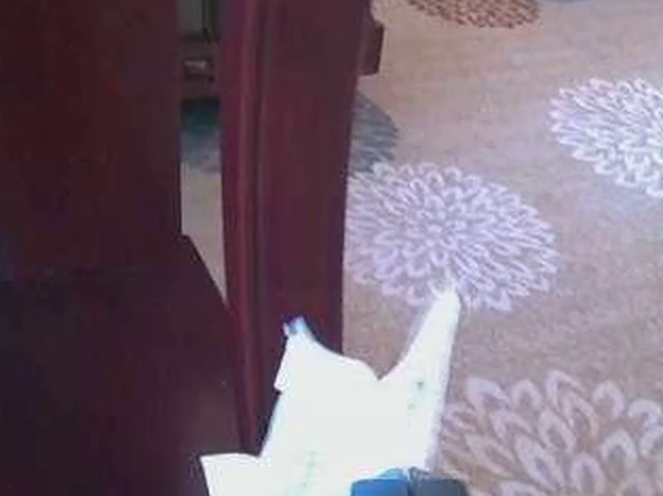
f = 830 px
Estimate depth: the table leg at (300, 45). (Unit: mm)
426 mm.

Relative to the camera, is the surface at (617, 74) farther off than the surface at (514, 182)? Reply YES or NO.
YES.

distance camera the surface at (317, 260)
(Unit: mm)
508 mm.

Compared with the surface at (188, 374), is the surface at (630, 321) closer to the camera? Reply YES or NO.
NO.

How far is the table leg at (300, 45) from the surface at (188, 374)? (Unit: mm)
424 mm.

how far between the surface at (317, 260) and the surface at (514, 182)
(Unit: mm)
756 mm.

What's the depth of the surface at (391, 231) in this frame? (Unit: mm)
1085 mm.

